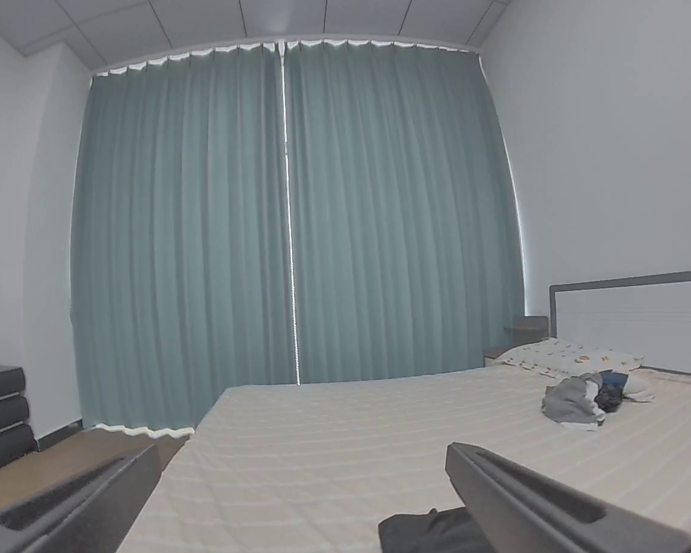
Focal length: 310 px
The picture puts the spot at (491, 96) at a depth of 7.7ft.
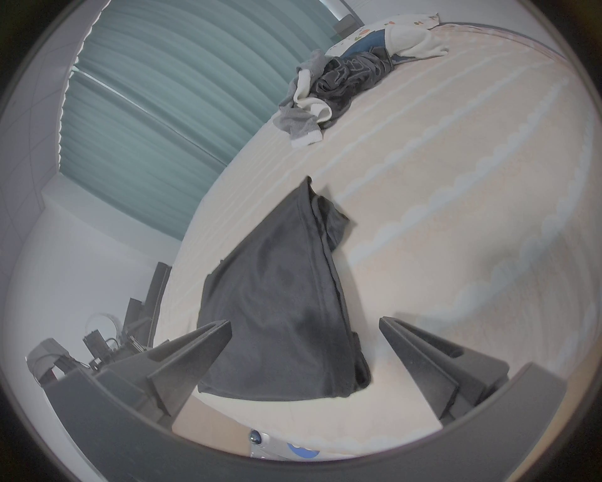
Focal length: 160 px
The picture puts the spot at (379, 284) at a depth of 0.4ft.
